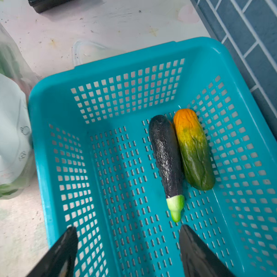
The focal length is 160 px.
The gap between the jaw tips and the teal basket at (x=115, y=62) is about 7.4 inches.
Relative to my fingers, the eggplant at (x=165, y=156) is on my right.
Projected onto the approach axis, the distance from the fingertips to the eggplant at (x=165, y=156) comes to 5.8 inches.
